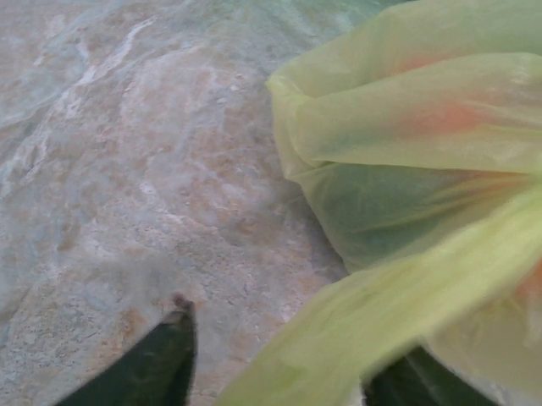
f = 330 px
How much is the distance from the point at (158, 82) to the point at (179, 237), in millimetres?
A string stretched from the point at (158, 82) to the point at (179, 237) would measure 125 millimetres.

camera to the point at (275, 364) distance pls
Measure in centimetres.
Looking through the camera, the point at (275, 364) is about 16.0 centimetres away.

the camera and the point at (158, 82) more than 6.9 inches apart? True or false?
True

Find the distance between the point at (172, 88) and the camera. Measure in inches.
The camera is separated from the point at (172, 88) by 9.6 inches.

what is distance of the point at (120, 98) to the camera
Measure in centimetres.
The point at (120, 98) lies at roughly 23.4 centimetres from the camera.

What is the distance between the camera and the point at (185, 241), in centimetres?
The camera is separated from the point at (185, 241) by 19.1 centimetres.

